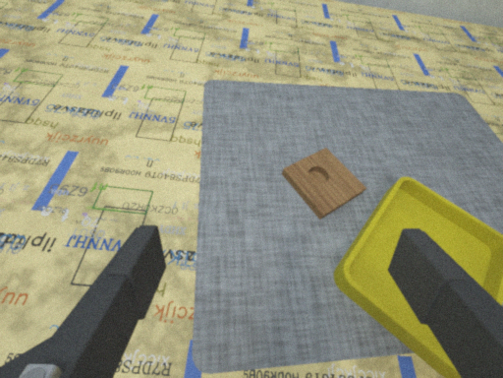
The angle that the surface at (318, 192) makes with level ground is 0 deg.
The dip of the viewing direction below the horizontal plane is 57 deg.
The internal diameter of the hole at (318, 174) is 2 cm.
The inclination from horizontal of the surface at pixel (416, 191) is 88 deg.
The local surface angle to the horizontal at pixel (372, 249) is 0 deg.
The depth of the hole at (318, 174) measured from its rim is 1 cm.
